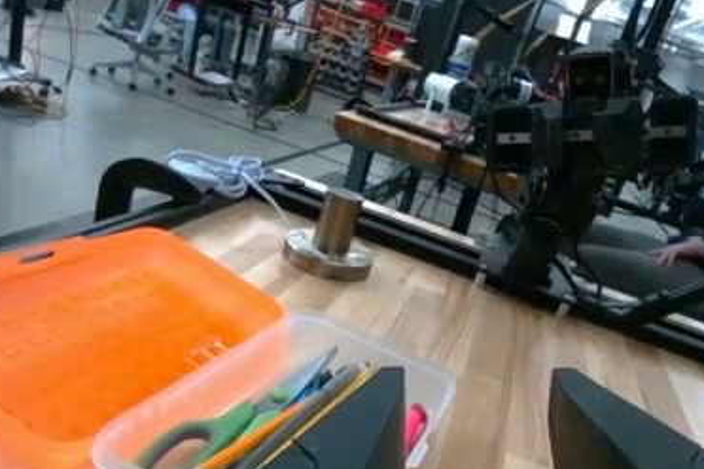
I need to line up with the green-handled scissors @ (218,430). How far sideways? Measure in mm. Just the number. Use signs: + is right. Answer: -127
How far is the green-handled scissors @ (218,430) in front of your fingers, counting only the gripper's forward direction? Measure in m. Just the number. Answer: 0.193
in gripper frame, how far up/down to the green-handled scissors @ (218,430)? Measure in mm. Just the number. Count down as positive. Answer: 129
